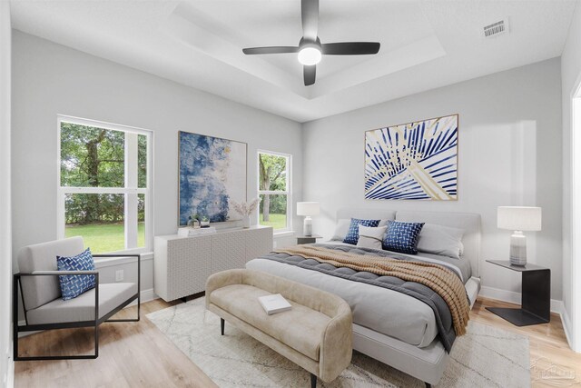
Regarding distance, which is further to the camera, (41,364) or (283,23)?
(283,23)

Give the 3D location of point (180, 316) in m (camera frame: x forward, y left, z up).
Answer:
(2.94, 1.17, -1.30)

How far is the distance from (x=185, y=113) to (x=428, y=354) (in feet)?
12.1

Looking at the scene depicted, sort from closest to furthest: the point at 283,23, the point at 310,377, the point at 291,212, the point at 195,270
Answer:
1. the point at 310,377
2. the point at 283,23
3. the point at 195,270
4. the point at 291,212

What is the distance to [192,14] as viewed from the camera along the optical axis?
2.65 m

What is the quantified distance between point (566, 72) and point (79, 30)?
4634 millimetres

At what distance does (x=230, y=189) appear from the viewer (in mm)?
4277

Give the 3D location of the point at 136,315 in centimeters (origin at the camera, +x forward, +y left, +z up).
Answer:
(296, 164, -130)

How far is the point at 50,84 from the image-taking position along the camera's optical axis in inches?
106

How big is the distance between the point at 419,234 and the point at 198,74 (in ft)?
11.0

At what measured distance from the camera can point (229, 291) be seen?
99.5 inches

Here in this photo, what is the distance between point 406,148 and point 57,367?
14.7 ft

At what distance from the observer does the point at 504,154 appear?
3332 mm

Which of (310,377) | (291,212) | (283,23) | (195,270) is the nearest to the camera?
(310,377)

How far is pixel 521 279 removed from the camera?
313 cm

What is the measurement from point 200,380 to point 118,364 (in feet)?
2.29

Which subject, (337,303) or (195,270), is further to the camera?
(195,270)

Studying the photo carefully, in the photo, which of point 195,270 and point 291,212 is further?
point 291,212

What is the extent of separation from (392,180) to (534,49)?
212 cm

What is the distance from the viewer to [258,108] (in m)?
4.68

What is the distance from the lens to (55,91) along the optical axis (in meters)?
2.72

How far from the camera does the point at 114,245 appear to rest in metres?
3.29

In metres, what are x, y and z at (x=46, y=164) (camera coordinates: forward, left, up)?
(2.68, 2.35, 0.29)
